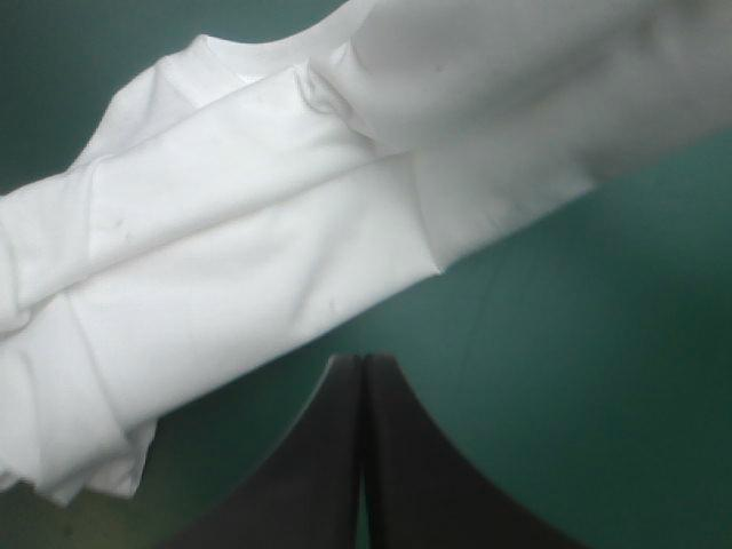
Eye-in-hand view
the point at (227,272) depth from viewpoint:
26 centimetres
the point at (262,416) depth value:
28 centimetres
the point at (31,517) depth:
26 centimetres
